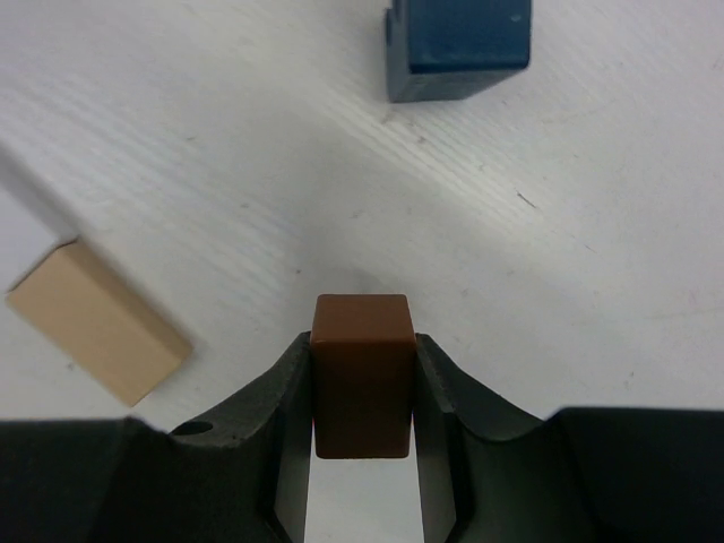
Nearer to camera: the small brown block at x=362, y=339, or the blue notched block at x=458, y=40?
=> blue notched block
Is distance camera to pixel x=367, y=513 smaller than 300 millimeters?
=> yes
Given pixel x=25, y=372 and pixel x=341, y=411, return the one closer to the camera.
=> pixel x=341, y=411
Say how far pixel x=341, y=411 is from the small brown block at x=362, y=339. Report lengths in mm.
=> 24
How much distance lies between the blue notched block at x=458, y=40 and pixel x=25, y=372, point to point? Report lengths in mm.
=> 197
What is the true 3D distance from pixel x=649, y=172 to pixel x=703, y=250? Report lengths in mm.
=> 42
